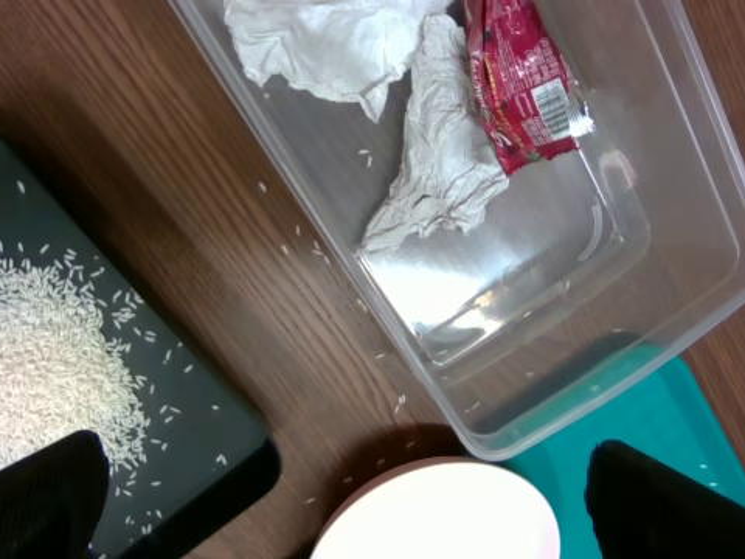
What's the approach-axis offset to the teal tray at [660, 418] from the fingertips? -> 22.6 cm
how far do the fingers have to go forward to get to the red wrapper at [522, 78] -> 23.1 cm
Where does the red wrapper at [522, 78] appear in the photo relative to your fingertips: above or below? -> above
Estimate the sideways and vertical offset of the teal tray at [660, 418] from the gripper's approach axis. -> 23.7 cm right; 18.9 cm down
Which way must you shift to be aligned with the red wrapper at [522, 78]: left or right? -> right
